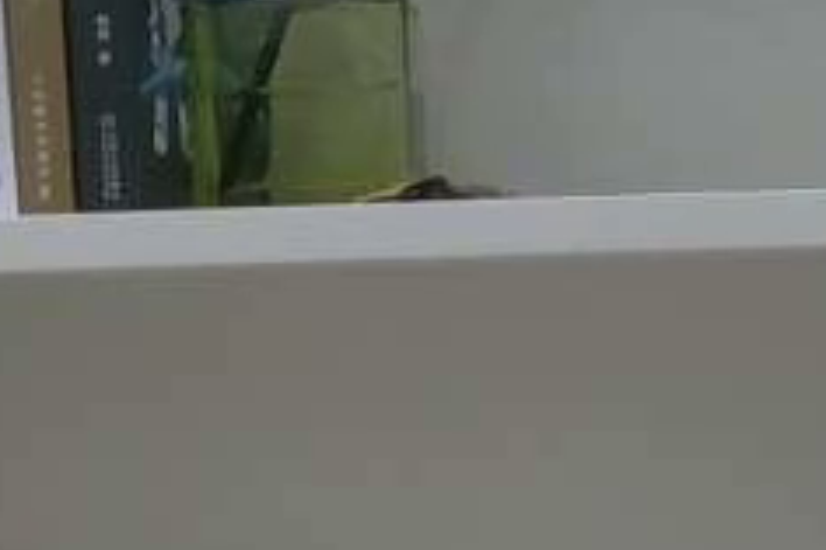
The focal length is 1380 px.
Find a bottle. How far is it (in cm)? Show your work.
Location: (306, 61)
Edges: (192, 68), (412, 58)
Apparent span = sqrt((412 - 192)**2 + (68 - 58)**2) = 220 px
Real span ~ 8.7 cm
Depth = focal length * real span / apparent span = 1380 * 8.7 / 220 = 54.6 cm
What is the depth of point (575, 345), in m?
0.680
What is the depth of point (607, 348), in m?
0.679
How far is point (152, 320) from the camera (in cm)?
68.4
